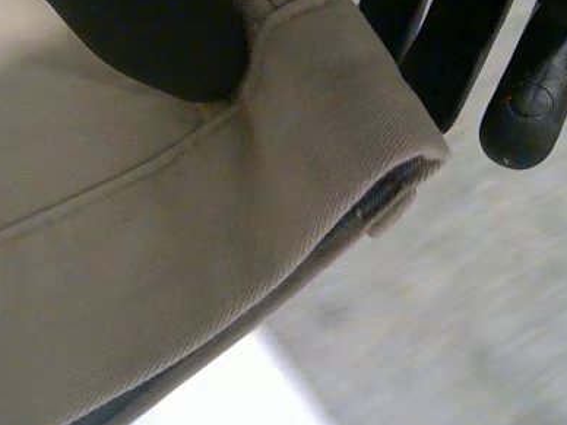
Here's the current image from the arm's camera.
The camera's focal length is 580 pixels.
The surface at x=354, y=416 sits 56.3 cm from the camera.
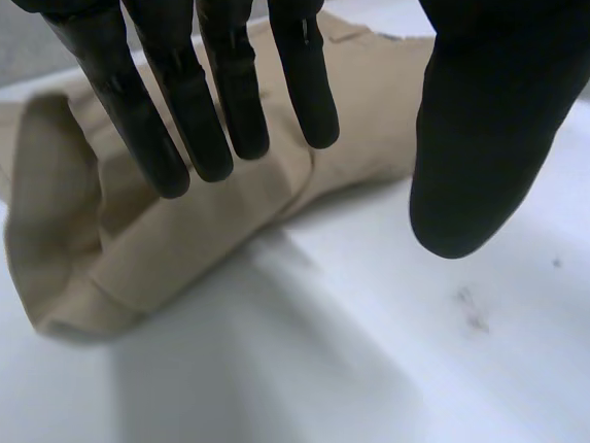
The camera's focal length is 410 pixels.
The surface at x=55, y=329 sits 29.2 cm from the camera.
